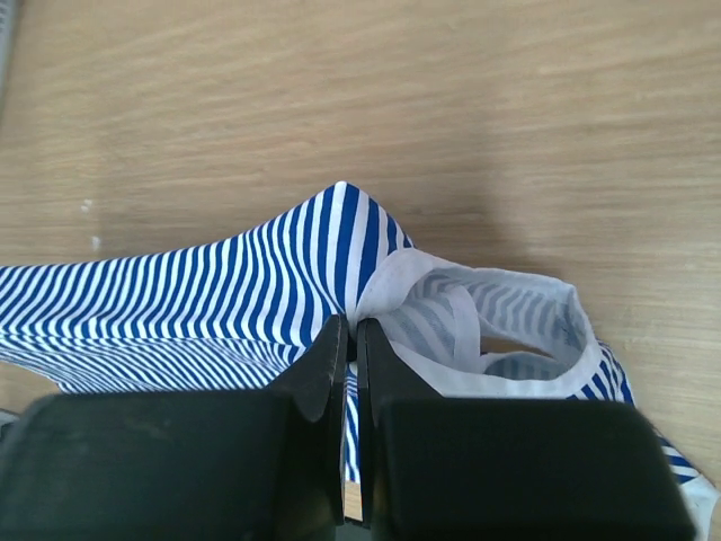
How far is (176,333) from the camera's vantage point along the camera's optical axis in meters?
0.201

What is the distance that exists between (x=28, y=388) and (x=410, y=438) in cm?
67.4

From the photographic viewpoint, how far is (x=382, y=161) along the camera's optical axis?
323mm

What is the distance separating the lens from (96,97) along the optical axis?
0.460 metres

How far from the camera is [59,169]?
0.497m

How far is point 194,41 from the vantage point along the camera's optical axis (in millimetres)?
395

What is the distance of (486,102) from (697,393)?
0.704 feet

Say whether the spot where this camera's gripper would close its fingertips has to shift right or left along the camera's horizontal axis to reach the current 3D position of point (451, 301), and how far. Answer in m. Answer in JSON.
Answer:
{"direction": "right", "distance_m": 0.041}

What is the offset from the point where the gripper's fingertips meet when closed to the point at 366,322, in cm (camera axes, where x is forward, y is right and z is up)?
(-1.8, 0.4, 0.2)

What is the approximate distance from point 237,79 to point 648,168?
31.8 centimetres

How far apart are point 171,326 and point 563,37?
27.6 cm

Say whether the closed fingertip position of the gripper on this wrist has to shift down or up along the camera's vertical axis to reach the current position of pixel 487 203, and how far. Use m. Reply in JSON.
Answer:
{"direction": "up", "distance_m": 0.062}

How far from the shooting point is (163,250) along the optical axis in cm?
43.0

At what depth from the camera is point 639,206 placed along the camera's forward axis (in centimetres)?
25.4

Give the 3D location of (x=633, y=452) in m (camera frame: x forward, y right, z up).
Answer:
(0.032, 0.020, -0.013)

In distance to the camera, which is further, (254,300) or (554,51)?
(554,51)

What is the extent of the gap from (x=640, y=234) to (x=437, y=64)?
6.66 inches

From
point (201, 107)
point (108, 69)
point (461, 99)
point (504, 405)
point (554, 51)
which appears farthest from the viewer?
point (108, 69)

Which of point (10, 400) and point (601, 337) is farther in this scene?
point (10, 400)

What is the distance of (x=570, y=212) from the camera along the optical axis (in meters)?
0.270

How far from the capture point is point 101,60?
1.486ft

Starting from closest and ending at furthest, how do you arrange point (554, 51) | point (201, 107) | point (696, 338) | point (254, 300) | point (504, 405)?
1. point (504, 405)
2. point (254, 300)
3. point (696, 338)
4. point (554, 51)
5. point (201, 107)

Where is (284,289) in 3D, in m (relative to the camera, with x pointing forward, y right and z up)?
(0.178, -0.031, -0.008)

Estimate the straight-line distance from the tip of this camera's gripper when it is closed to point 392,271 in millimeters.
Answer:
22

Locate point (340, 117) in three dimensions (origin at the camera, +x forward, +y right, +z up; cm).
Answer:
(33.5, -1.6, 11.6)

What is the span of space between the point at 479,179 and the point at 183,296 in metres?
0.198

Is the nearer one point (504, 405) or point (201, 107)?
point (504, 405)
